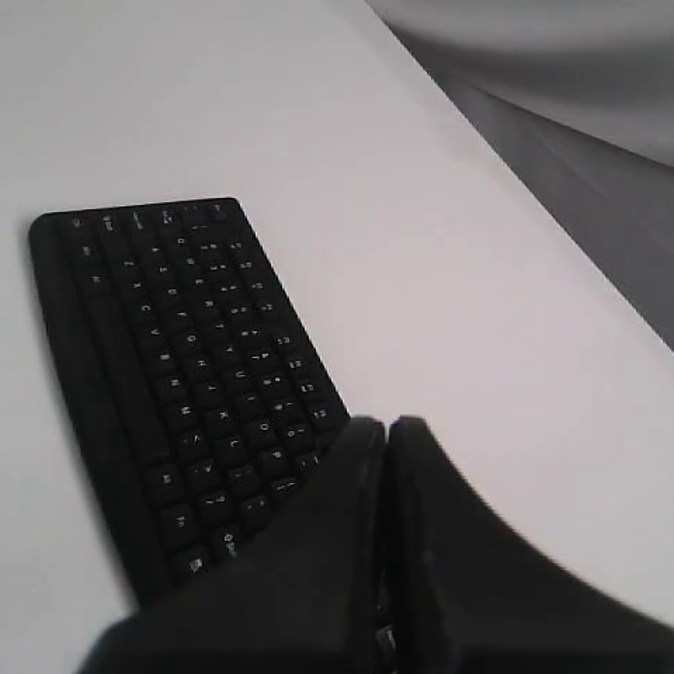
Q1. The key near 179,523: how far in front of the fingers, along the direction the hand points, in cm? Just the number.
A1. 18.5

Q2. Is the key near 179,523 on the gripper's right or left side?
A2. left

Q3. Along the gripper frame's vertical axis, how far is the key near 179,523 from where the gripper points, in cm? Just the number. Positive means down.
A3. 14.5

